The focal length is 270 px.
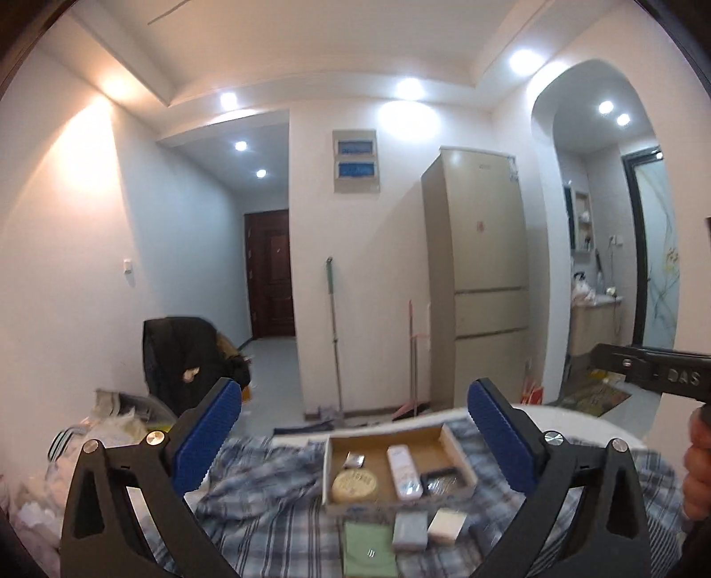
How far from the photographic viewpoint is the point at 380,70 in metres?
1.41

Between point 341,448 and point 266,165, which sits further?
point 266,165

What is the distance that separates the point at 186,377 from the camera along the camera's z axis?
1.29 m

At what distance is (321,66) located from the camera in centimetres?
137.1

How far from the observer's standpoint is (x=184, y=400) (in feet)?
4.18

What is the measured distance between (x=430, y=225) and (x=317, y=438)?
1.52m

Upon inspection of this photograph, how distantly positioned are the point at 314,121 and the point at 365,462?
2.12m

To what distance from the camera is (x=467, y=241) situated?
137.2cm

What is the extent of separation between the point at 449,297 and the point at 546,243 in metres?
0.84

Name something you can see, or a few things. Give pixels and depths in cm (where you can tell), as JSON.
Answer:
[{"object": "small silver cube", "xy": [354, 460], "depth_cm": 41.6}, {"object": "cardboard box", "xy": [449, 436], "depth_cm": 46.4}, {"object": "blue plaid cloth", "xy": [276, 489], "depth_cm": 37.1}, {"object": "white block", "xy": [447, 526], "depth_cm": 26.5}, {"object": "green card", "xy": [369, 549]}, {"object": "grey block", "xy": [410, 529], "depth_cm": 27.1}]

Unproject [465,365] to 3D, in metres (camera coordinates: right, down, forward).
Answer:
(0.634, 0.372, 1.446)

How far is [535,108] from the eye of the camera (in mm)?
1258

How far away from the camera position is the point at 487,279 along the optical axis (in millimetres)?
1395

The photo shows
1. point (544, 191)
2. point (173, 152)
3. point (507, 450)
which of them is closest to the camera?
point (507, 450)

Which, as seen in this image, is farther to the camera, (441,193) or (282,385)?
(282,385)

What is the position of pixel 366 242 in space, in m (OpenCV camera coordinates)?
(0.076, -0.396, 1.836)

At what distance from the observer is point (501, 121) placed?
1.68 metres

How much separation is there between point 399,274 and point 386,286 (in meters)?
0.13
